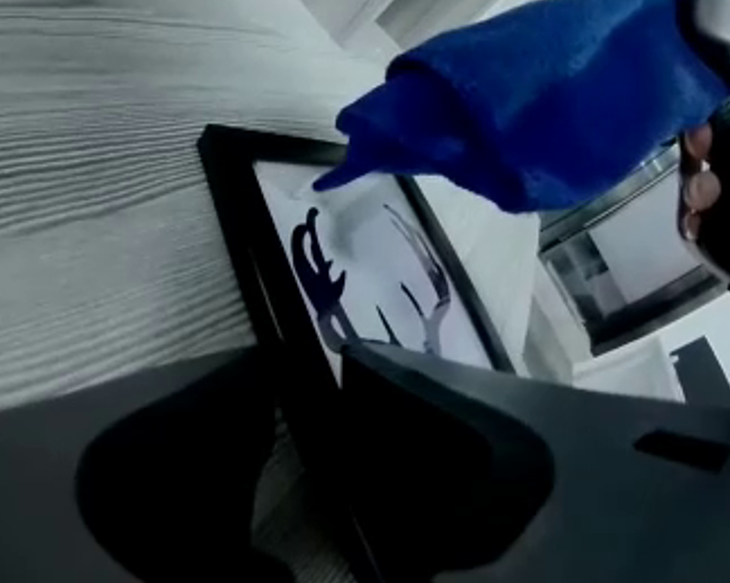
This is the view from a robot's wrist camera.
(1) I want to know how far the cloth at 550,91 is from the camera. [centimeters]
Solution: About 7.4 centimeters from the camera.
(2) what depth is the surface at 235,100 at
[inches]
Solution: The surface at 235,100 sits about 6.0 inches away.
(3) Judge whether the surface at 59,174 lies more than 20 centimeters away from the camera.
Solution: no
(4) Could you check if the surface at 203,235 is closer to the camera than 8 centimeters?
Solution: no
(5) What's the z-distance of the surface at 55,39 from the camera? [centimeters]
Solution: Roughly 8.1 centimeters from the viewpoint.
